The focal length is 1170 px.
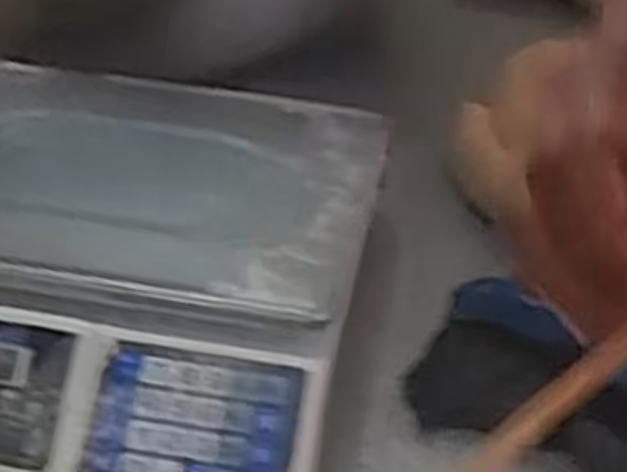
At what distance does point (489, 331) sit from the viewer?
0.727m

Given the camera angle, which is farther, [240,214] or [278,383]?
[240,214]

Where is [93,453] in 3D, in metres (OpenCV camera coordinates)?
(-0.118, 0.117, 0.630)

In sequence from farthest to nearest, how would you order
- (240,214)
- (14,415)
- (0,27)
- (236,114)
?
(0,27), (236,114), (240,214), (14,415)

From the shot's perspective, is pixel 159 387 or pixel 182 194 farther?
pixel 182 194

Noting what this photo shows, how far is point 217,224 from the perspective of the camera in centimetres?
70.7

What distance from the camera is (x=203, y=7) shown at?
1.016 m

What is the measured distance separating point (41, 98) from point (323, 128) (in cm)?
19.5

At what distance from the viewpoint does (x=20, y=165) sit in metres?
0.739

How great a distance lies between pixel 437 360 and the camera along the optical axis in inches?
28.33

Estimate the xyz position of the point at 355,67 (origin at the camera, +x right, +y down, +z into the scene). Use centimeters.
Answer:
(4.2, -17.1, 118.7)

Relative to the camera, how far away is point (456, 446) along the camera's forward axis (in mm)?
701

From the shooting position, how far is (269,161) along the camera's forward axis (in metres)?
0.755

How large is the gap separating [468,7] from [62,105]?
24.34 inches

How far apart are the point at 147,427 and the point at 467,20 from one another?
2.593ft

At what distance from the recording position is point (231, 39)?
3.574 feet

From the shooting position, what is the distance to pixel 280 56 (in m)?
1.158

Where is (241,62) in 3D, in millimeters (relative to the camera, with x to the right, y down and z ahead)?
(-70, -170, 1148)

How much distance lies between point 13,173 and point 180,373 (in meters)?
0.184

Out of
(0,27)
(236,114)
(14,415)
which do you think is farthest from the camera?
(0,27)

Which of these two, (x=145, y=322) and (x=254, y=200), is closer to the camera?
(x=145, y=322)

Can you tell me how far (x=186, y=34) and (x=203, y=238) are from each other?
409 mm

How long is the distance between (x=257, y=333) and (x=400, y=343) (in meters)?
0.138
